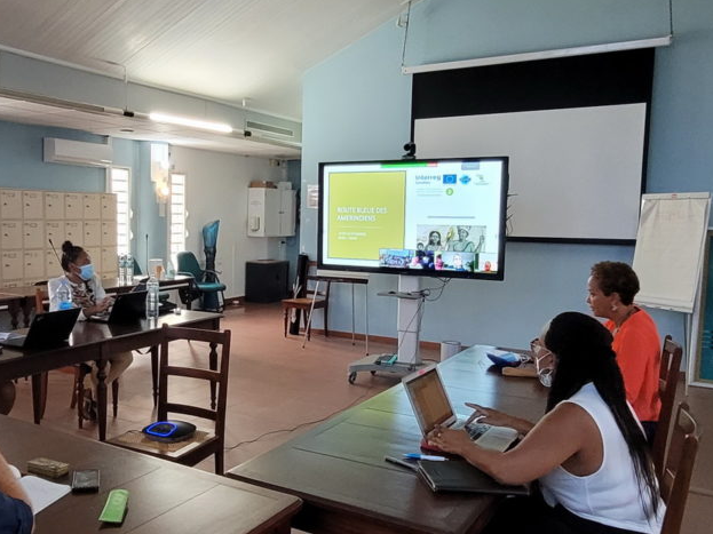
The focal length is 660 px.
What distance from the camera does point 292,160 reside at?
38.8 feet

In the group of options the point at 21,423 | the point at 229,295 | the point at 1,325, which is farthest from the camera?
the point at 229,295

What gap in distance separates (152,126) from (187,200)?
2.28m

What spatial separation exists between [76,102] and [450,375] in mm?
4733

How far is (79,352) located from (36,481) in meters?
1.98

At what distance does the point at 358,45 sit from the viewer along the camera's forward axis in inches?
294

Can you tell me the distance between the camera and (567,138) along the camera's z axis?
21.4ft

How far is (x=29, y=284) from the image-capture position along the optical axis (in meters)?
6.97

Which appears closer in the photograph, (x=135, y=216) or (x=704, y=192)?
(x=704, y=192)

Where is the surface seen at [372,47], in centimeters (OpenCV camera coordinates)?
(15, -240, 740)

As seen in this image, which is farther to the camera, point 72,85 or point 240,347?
point 240,347

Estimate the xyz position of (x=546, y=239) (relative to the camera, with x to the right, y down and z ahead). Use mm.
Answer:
(1778, -259, 6663)

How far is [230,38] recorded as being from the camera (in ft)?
21.6

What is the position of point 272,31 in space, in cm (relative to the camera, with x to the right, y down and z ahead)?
(-87, -240, 673)

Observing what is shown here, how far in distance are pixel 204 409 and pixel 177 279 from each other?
512 centimetres

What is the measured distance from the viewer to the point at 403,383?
234cm

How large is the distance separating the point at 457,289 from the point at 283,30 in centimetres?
323

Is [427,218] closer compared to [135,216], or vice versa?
[427,218]

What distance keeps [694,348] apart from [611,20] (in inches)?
118

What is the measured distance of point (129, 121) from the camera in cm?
707

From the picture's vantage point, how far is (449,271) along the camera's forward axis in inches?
224

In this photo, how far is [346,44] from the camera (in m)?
7.49

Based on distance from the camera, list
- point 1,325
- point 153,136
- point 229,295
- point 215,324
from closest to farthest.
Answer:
point 215,324, point 1,325, point 153,136, point 229,295
